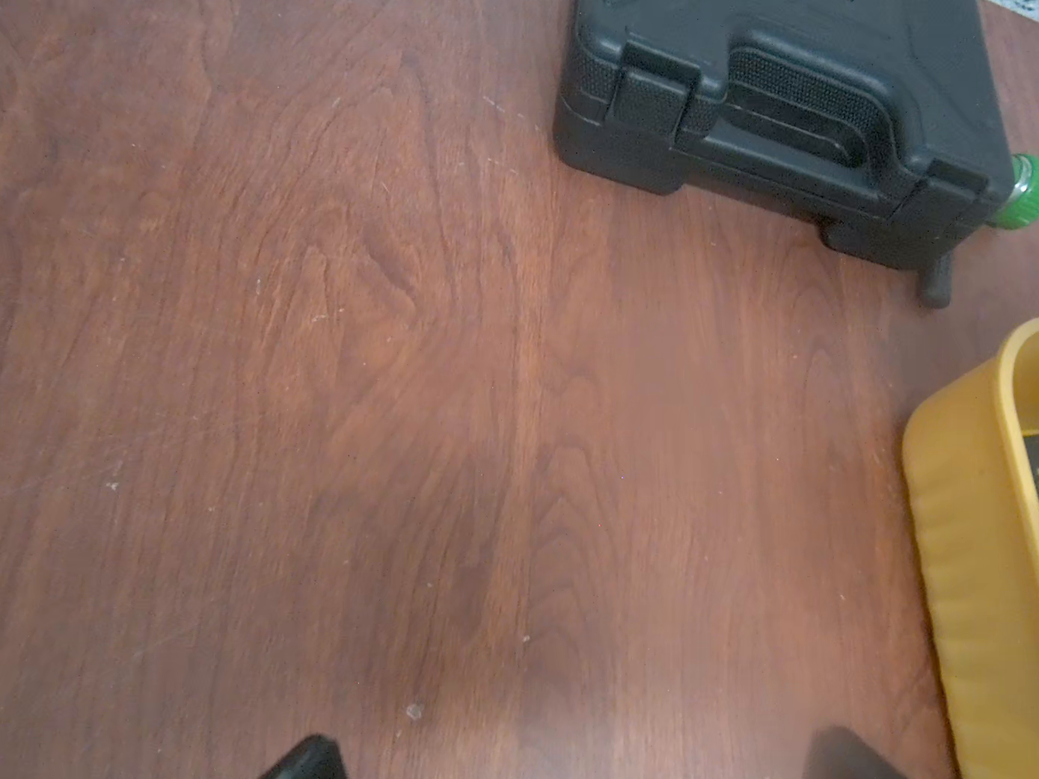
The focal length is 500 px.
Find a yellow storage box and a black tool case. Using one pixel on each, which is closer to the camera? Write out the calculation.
Yellow storage box: at (1034, 686), depth ≈ 18.4 cm
Black tool case: at (824, 107), depth ≈ 25.0 cm
Comparison: 18.4 < 25.0
Closer to the camera: yellow storage box
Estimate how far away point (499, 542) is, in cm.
20.2
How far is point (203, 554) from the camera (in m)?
0.176
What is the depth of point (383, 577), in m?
0.188
